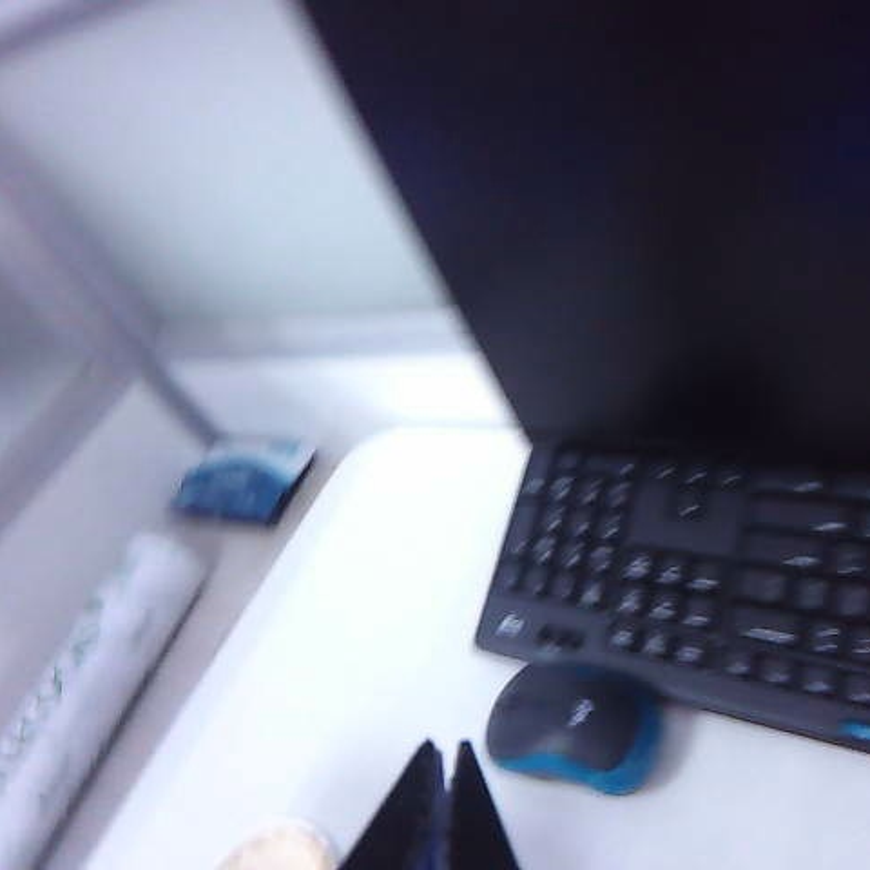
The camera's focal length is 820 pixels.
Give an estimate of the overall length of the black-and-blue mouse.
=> 0.090 meters
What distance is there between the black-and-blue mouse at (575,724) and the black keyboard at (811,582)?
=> 0.134 meters
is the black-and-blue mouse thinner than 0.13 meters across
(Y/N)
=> Y
